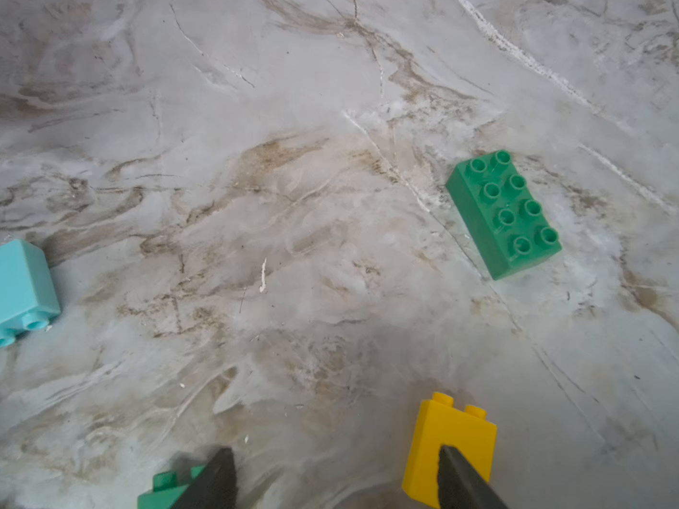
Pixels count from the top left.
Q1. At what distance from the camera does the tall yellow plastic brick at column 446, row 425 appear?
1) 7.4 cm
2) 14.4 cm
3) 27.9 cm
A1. 2

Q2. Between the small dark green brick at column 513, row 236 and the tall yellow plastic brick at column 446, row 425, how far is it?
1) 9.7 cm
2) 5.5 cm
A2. 1

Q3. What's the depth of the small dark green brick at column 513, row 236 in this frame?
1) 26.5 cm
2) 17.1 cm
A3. 2

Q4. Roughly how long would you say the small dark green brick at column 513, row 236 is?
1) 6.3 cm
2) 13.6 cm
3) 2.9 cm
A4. 1

